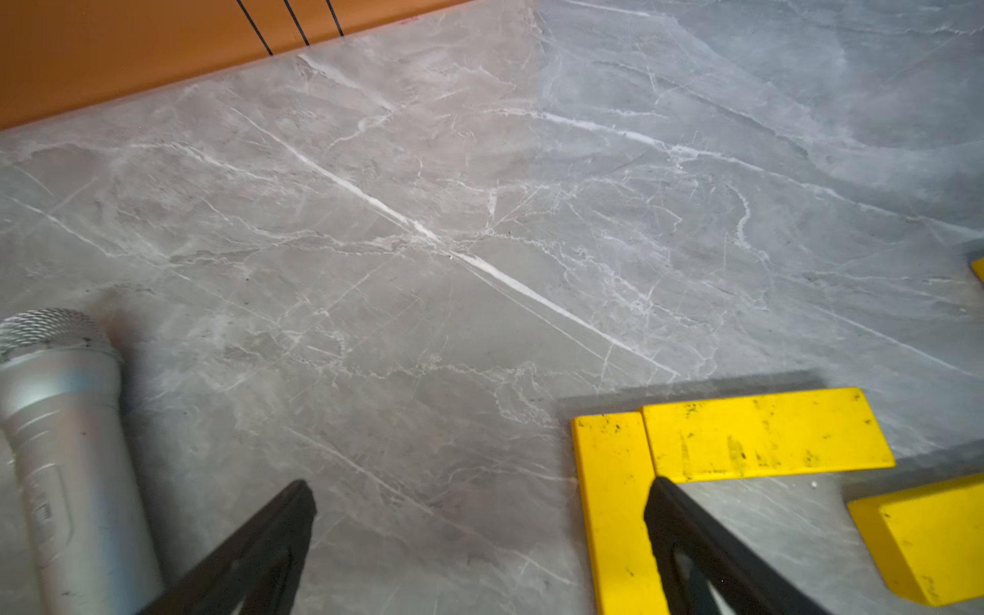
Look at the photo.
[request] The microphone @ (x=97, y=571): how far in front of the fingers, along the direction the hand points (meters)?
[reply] About 0.015 meters
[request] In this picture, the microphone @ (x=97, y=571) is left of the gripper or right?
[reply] Left
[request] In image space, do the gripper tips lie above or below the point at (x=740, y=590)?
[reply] Above
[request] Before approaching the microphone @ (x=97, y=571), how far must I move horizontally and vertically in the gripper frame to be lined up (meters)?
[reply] Left by 0.154 meters, down by 0.066 meters
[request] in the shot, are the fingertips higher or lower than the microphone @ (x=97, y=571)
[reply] Higher
